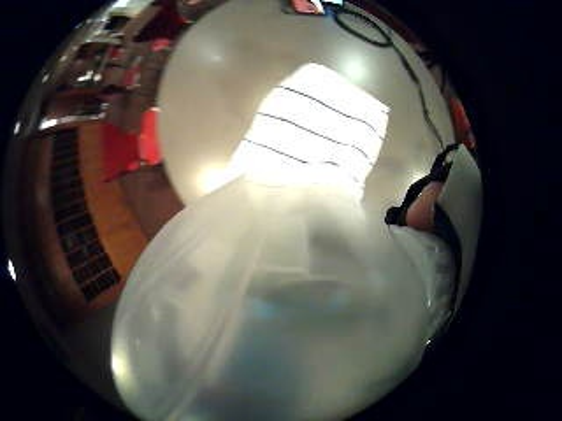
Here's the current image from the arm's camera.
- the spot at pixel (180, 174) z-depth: 36.7 cm
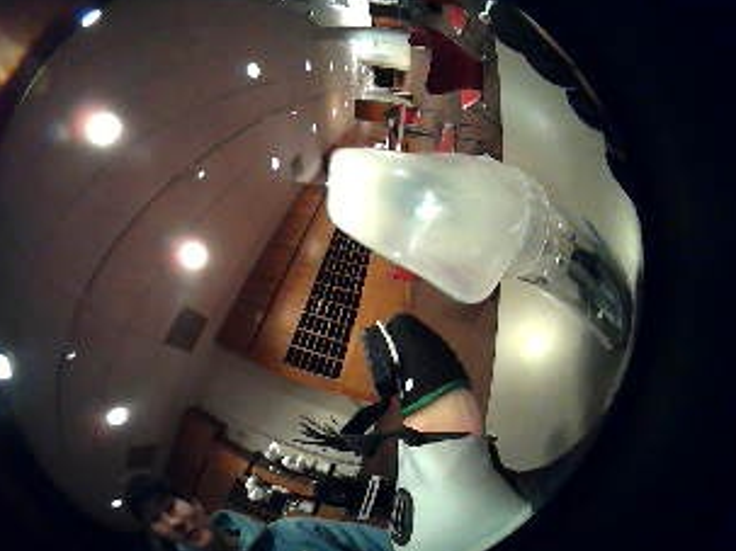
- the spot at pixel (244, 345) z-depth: 251.6 cm
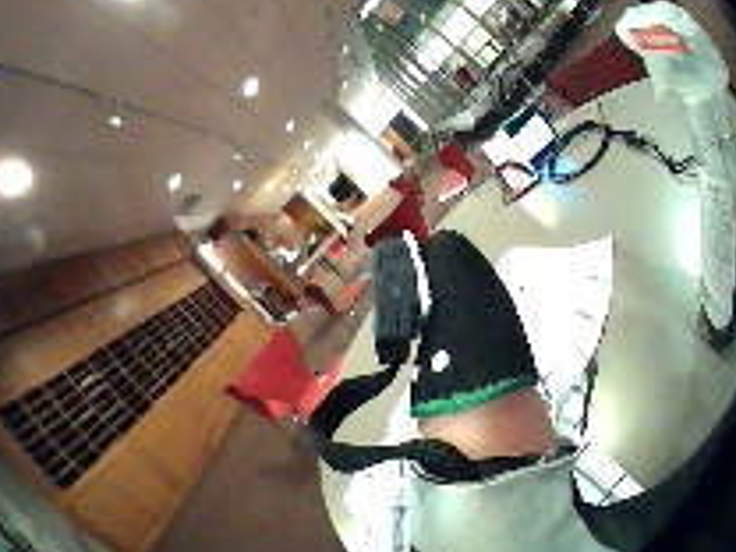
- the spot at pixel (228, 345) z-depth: 384.8 cm
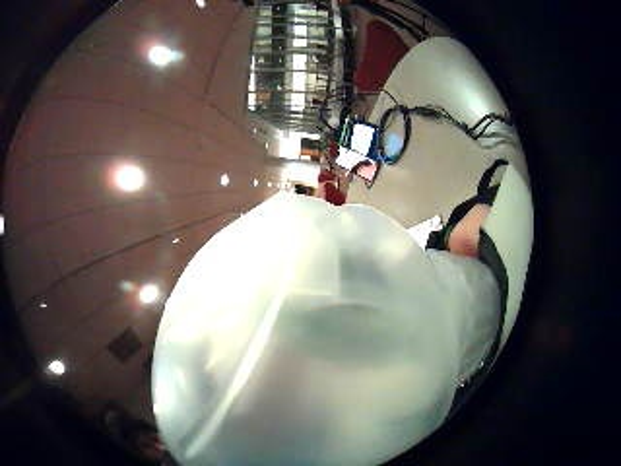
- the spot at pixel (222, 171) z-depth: 294.2 cm
